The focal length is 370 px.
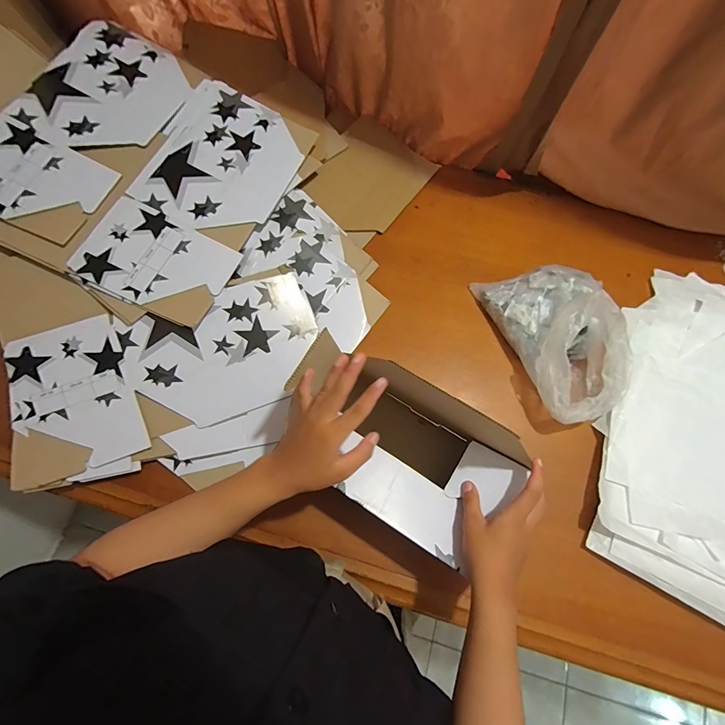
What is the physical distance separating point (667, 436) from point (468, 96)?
2.015 feet

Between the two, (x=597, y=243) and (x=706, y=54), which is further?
(x=597, y=243)

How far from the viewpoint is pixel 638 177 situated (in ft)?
2.201

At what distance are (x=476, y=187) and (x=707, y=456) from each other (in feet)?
1.959

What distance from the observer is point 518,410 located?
1.922 ft

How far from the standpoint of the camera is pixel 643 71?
0.535m

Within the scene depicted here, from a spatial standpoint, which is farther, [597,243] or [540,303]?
[597,243]

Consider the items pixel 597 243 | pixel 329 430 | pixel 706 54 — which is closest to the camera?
pixel 329 430

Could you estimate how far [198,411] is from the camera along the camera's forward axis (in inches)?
21.23

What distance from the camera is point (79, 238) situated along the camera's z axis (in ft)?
1.779

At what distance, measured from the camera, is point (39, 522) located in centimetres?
84.2

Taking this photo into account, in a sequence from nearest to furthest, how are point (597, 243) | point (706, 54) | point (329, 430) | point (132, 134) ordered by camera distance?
point (329, 430) < point (706, 54) < point (132, 134) < point (597, 243)

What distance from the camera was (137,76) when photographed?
0.638m

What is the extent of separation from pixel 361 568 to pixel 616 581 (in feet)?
1.146

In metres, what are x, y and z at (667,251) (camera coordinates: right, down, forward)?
(0.592, -0.216, 0.717)

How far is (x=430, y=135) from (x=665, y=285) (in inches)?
20.28

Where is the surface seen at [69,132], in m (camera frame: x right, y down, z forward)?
(-0.456, -0.358, 0.575)

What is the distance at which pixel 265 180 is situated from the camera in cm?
62.2

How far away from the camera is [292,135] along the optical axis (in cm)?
65.6

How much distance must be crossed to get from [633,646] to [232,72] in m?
1.135

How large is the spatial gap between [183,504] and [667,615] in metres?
0.630

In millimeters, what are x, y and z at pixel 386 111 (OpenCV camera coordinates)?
(47, -494, 728)
